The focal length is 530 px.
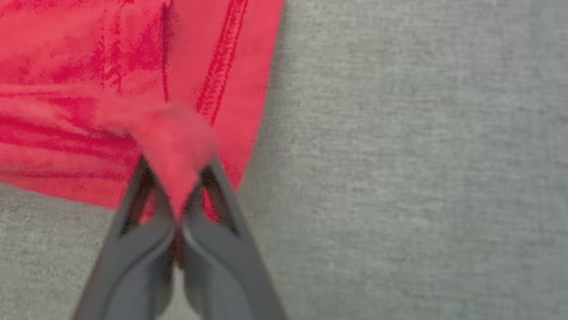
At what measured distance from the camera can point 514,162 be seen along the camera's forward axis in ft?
0.578

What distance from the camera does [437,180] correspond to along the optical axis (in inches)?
6.87

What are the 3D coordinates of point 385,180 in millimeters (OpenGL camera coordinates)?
(31, -6, -174)

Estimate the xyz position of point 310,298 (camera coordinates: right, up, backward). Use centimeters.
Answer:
(0.7, -4.1, -16.6)

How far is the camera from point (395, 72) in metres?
0.184

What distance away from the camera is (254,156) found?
17.5 centimetres

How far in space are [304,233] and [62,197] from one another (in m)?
0.082

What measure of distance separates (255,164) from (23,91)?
81mm

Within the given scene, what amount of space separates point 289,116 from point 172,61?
0.045 metres

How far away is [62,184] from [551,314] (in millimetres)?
151

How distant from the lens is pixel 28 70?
170 millimetres

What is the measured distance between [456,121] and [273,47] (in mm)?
63

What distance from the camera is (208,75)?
17.8 centimetres

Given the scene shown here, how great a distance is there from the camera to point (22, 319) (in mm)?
163

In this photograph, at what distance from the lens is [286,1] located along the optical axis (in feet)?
0.628

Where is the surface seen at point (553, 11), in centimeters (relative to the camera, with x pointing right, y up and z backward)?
(8.7, 4.9, -19.1)

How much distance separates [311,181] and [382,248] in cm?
2.9

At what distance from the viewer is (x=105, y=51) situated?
0.174 metres
